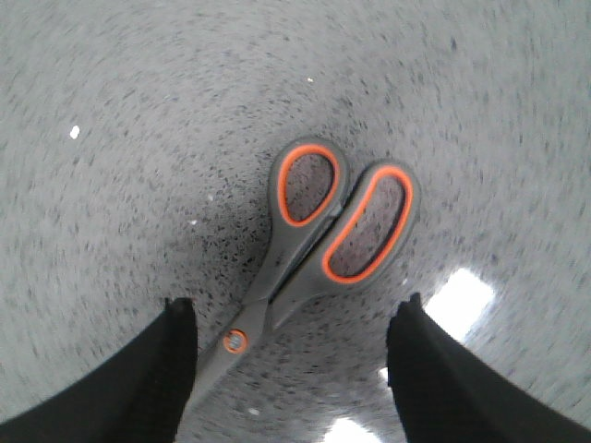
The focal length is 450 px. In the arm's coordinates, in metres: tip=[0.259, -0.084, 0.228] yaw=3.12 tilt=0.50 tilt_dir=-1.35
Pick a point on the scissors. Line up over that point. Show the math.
Scissors: at (296, 274)
Spot straight below the gripper: (317, 300)
Offset right in the image ≈ -0.011 m
Offset up in the image ≈ 0.012 m
Image right, in the arm's axes = (cos(yaw), sin(yaw)) = (cos(3.12), sin(3.12)) = (-1.000, 0.022)
Image up, in the arm's axes = (-sin(yaw), cos(yaw)) = (-0.022, -1.000)
Move = offset right × image right + offset up × image up = -0.011 × (-1.000, 0.022) + 0.012 × (-0.022, -1.000) = (0.011, -0.012) m
Target = tip + move = (0.259, -0.084) + (0.011, -0.012) = (0.270, -0.096) m
Length of the move = √(0.011² + (-0.012)²) = 0.016 m
Lined up before the move (within 0.02 m)? 0.016 < 0.02, so yes
